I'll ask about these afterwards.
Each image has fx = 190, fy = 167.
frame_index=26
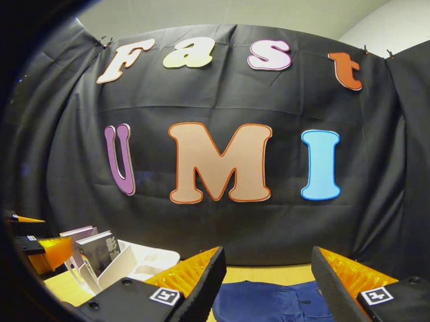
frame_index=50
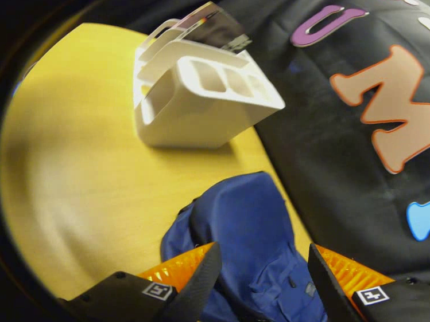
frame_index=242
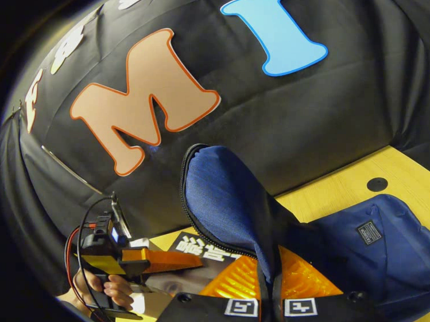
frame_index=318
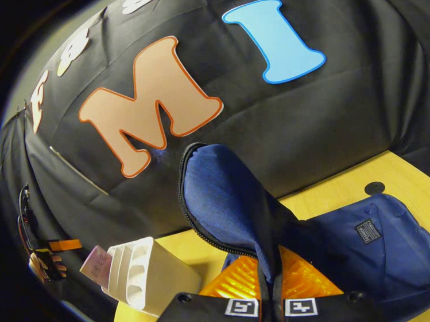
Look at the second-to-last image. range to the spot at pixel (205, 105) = 38 cm
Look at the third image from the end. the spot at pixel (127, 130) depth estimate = 27 cm
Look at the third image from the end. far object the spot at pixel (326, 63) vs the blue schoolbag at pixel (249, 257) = the spot at pixel (326, 63)
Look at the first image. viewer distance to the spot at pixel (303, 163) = 59 cm
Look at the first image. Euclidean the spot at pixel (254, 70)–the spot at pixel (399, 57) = 81 cm
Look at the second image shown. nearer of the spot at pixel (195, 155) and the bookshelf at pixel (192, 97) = the bookshelf at pixel (192, 97)
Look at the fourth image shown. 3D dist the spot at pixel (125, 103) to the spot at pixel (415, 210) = 69 cm
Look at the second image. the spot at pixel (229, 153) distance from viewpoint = 44 cm
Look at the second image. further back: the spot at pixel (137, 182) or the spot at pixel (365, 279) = the spot at pixel (137, 182)
